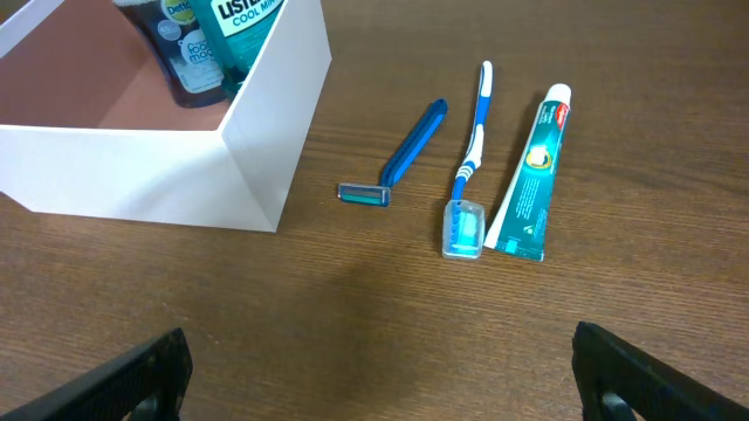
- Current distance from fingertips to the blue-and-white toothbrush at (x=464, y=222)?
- I estimate 15.1 cm.
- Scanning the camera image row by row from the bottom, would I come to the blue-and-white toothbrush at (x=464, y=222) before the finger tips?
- No.
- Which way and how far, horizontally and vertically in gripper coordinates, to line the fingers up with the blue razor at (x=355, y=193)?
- You'd move 1.2 cm left and 2.7 cm down.
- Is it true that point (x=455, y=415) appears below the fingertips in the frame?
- Yes.
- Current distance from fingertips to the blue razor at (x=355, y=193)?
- I estimate 17.2 cm.
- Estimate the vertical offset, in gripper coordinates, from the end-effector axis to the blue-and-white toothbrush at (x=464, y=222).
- The gripper should go 3.3 cm down.
